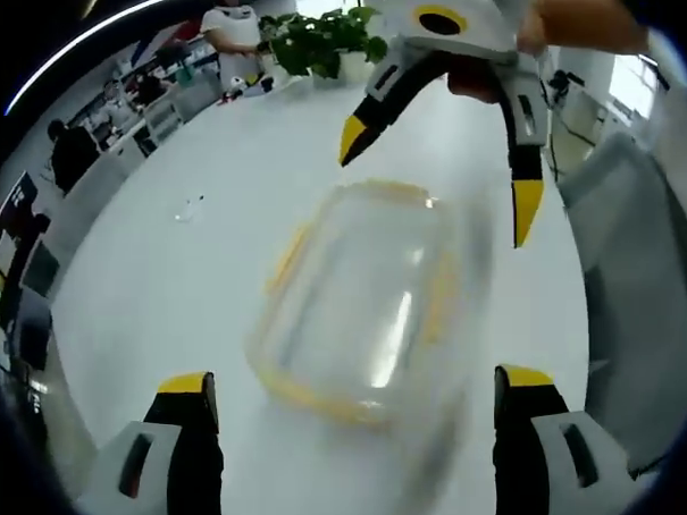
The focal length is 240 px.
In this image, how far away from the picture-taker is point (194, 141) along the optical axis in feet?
1.818

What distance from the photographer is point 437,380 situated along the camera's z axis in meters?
0.173

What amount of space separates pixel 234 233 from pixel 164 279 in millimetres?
131

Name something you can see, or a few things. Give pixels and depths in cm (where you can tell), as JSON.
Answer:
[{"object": "clear plastic container", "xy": [366, 295]}, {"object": "grey chair", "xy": [633, 285]}, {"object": "green plant", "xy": [326, 40]}, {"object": "white table", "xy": [155, 295], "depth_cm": 26.2}]

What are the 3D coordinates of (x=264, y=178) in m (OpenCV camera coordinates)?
(-0.128, -0.126, 0.358)

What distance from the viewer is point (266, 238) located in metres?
0.284

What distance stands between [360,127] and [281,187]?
0.615 ft

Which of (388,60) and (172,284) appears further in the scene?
(172,284)

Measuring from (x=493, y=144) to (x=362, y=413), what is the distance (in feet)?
1.541

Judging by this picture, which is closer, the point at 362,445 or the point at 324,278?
the point at 362,445

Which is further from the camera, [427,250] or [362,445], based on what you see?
[427,250]

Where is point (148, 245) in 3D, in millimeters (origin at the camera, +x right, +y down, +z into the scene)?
(-349, -23, 324)

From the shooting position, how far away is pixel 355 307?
0.221m

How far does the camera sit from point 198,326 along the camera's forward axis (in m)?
0.229

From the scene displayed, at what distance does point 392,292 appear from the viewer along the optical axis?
22.4cm

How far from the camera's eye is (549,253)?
0.715 ft

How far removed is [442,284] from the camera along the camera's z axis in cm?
22.1

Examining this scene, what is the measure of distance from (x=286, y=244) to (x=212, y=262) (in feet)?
0.340
